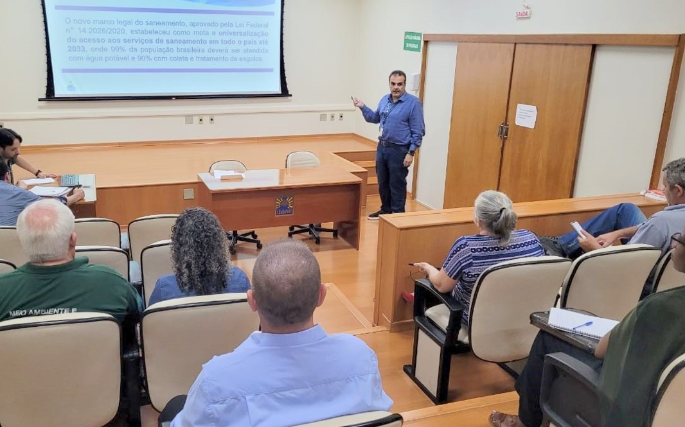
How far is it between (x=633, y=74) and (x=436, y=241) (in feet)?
6.77

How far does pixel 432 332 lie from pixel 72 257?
1639 millimetres

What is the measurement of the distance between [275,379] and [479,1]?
16.8ft

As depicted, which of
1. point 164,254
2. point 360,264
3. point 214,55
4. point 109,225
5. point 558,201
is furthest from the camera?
point 214,55

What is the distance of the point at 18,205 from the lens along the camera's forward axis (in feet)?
11.1

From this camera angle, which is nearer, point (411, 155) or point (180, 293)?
point (180, 293)

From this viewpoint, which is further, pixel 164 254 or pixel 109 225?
pixel 109 225

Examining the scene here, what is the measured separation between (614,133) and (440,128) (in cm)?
234

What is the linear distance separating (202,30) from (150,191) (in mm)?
2878

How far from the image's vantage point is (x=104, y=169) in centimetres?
603

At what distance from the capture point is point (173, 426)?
1282 mm

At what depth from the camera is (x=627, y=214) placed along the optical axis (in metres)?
3.37

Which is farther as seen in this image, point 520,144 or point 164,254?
point 520,144

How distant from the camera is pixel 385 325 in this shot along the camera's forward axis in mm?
3455

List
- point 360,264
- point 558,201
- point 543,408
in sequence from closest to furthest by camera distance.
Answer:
point 543,408 < point 558,201 < point 360,264

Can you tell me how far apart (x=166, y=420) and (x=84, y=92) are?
21.0ft

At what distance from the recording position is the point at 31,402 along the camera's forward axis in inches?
68.0

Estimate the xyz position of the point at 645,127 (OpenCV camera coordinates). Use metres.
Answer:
(2.16, -0.61, 3.88)

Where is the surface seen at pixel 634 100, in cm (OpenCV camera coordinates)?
(212, -82, 395)

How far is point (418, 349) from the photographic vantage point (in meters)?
2.84

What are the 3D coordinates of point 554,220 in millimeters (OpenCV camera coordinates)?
(1380, 46, 3544)

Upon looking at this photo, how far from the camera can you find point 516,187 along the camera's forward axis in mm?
5093

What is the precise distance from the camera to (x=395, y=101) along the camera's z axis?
547 centimetres
